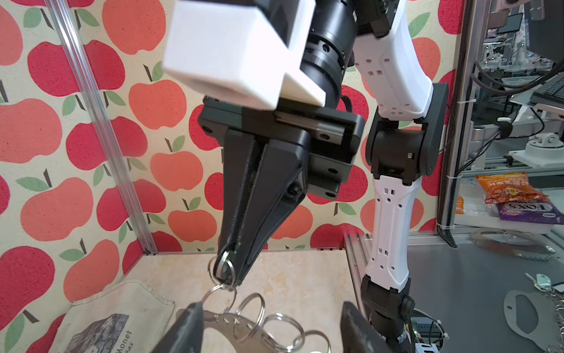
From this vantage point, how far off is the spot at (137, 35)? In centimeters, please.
I'd say 64.5 centimeters.
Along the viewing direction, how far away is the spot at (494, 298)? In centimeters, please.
Its depth is about 57.3 centimeters.
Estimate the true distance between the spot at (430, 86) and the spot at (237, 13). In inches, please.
About 15.0 inches.
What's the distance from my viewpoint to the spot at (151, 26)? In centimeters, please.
63.3 centimeters, roughly.
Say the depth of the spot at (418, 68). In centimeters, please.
Roughly 31.0 centimeters.
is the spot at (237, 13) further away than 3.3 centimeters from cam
yes
